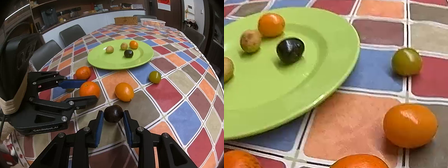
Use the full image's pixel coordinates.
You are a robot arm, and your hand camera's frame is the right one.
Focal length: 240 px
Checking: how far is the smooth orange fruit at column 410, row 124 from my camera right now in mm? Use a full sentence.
The photo places the smooth orange fruit at column 410, row 124 at a depth of 155 millimeters.
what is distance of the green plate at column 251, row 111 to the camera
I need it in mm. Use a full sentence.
The green plate at column 251, row 111 lies at roughly 184 millimeters from the camera.
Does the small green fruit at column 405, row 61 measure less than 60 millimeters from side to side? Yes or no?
yes
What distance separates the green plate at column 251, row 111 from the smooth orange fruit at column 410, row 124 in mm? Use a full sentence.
From the green plate at column 251, row 111 to the smooth orange fruit at column 410, row 124 it is 125 millimeters.
